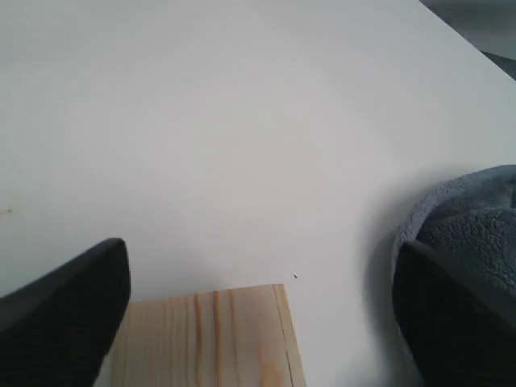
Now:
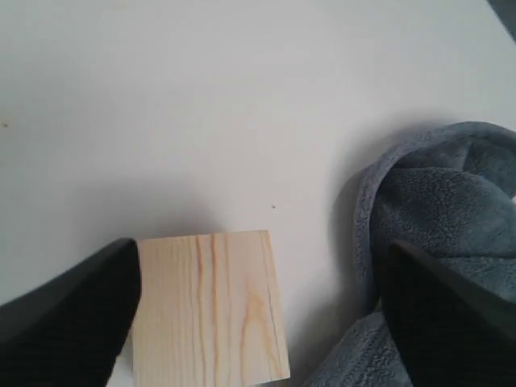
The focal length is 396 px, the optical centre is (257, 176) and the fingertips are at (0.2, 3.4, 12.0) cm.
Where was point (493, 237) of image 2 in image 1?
out of view
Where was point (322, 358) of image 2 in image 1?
out of view
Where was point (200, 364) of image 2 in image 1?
out of view
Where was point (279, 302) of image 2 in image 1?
[303, 378]
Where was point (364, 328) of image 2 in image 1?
out of view
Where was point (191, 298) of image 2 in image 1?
[188, 375]
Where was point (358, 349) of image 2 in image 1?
out of view
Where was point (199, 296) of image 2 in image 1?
[198, 371]
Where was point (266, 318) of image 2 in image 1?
out of view
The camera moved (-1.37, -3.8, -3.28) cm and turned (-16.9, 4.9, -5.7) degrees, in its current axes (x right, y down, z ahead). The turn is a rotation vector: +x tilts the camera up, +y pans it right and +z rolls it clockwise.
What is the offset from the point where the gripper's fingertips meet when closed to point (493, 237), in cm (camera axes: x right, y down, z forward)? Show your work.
Same point in image 1: out of view, so can't triangulate
Estimated depth ≈ 28.8 cm
Right of the camera ≈ 16.9 cm
Down from the camera ≈ 4.4 cm
Offset = (right, down, depth) - fingertips = (16.9, 4.4, 28.8) - (0.2, 3.4, 12.0) = (16.7, 1.0, 16.8) cm
Would the fingertips close on that exact spot? no
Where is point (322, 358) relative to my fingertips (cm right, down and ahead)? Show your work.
Same point in image 1: out of view, so can't triangulate
Estimated depth ≈ 29.4 cm
Right of the camera ≈ 4.8 cm
Down from the camera ≈ 13.3 cm
Offset = (right, down, depth) - fingertips = (4.8, 13.3, 29.4) - (0.2, 3.4, 12.0) = (4.6, 9.9, 17.4) cm
Would the fingertips close on that exact spot? no
